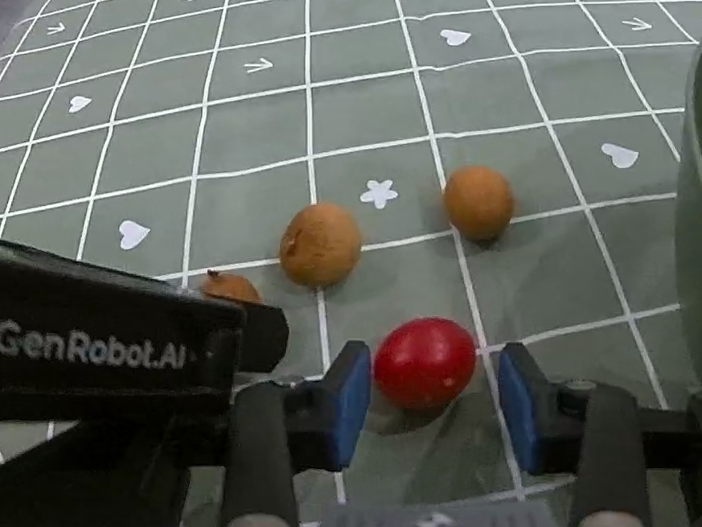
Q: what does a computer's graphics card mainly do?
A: it mainly handles drawing the images that show up on the screen.
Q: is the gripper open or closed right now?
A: the gripper is open.
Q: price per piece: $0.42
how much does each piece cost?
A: each piece costs $0.42.
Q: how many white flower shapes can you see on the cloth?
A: there's one white flower shape.
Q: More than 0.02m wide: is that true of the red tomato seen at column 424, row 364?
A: yes
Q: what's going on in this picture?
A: a gripper with blue-padded fingers is reaching toward a red, tomato-like object on a grey-green cloth with a white grid, with some round brownish-orange things nearby.
